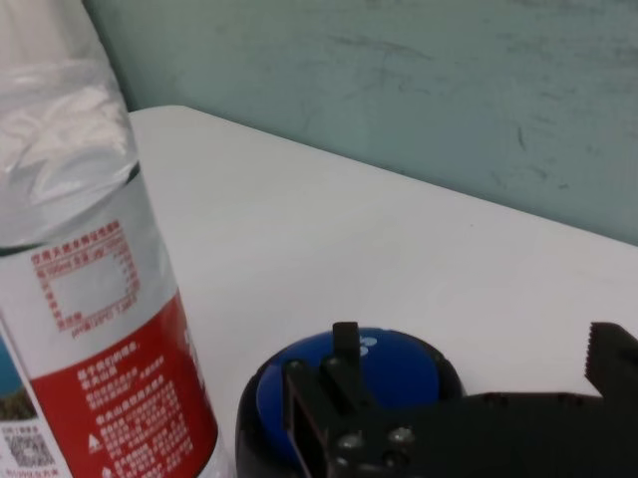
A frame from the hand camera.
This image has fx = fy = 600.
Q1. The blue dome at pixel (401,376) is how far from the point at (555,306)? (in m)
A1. 0.124 m

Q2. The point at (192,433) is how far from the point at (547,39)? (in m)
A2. 0.282 m

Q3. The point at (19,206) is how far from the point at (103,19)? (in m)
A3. 1.033 m

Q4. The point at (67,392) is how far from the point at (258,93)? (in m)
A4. 0.545 m

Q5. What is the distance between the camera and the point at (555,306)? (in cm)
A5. 29.5 cm

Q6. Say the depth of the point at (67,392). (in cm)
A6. 14.4 cm

